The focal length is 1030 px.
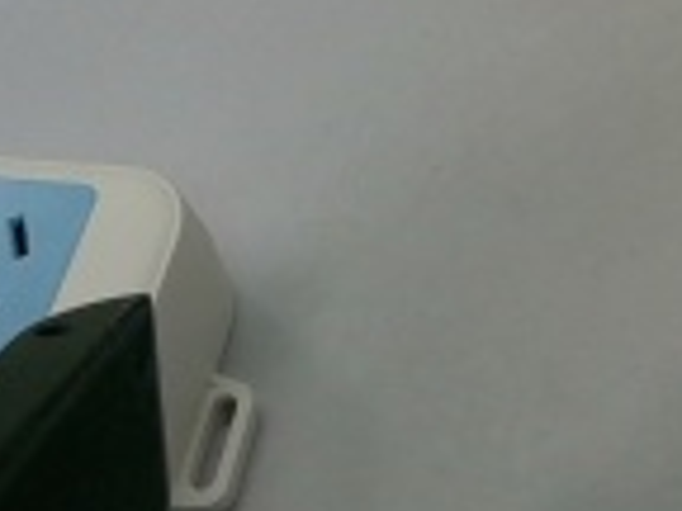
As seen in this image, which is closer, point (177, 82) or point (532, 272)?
point (532, 272)

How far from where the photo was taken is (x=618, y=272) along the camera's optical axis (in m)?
0.17

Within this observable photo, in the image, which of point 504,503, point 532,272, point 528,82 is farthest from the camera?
point 528,82

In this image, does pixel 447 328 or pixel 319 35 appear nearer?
pixel 447 328

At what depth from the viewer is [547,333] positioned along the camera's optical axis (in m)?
0.17

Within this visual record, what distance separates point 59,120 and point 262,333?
7.2 cm

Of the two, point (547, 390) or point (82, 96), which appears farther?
point (82, 96)

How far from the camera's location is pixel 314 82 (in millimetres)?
209

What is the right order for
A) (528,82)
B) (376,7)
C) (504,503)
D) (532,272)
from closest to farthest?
(504,503)
(532,272)
(528,82)
(376,7)

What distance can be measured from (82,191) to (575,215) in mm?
82

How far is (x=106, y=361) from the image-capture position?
0.293ft

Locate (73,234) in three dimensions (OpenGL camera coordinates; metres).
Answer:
(-0.040, 0.003, -0.163)

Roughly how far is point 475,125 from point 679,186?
4.0cm

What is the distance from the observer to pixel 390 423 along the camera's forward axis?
0.542ft

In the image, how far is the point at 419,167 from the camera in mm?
192

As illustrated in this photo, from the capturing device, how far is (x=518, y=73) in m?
0.20

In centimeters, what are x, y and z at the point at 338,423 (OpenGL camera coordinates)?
(0.0, -2.7, -16.7)

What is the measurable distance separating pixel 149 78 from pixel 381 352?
0.09 m

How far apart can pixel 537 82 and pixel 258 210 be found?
0.06 meters

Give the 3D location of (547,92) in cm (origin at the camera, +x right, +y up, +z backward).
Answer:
(4.0, 3.1, -19.5)

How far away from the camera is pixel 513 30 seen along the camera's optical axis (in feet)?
0.67

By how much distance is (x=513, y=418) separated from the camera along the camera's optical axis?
0.527 feet
